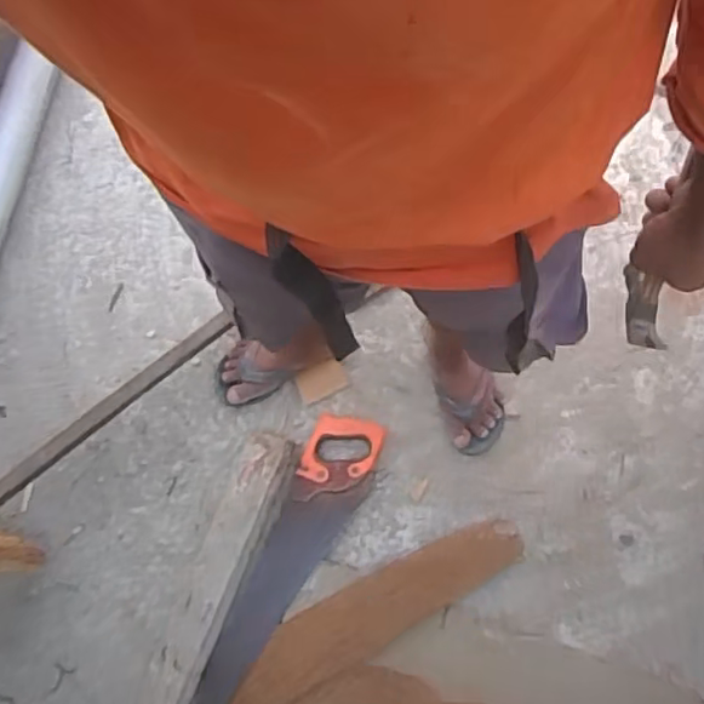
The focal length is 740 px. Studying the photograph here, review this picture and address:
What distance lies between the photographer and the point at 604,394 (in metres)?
1.185

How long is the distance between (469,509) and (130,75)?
989 mm

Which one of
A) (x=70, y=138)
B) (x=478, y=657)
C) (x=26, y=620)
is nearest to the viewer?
(x=478, y=657)

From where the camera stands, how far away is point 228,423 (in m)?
1.234

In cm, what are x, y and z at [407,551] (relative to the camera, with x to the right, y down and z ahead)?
(9.0, 30.4, 115.4)

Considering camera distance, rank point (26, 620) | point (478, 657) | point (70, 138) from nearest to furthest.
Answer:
1. point (478, 657)
2. point (26, 620)
3. point (70, 138)

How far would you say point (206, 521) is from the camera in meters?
1.214

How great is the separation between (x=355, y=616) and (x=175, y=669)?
0.261 metres

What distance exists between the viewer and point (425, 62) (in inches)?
8.08

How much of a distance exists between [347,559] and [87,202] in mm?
769

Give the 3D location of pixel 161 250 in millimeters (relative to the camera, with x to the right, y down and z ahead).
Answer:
(-324, -179, 1321)

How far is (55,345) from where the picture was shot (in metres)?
1.306

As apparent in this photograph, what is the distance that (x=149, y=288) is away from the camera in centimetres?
131.3

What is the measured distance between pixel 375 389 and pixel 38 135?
76.9 centimetres

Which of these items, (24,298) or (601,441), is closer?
(601,441)

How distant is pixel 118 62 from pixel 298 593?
3.335 feet

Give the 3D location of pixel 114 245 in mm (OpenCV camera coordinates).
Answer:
(-408, -190, 1341)

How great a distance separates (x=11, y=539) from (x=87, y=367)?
0.288 meters

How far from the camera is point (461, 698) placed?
3.478 ft

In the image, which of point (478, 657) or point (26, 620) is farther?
point (26, 620)

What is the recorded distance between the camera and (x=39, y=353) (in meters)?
1.302

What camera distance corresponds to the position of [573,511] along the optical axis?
1.134 metres

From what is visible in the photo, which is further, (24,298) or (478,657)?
(24,298)
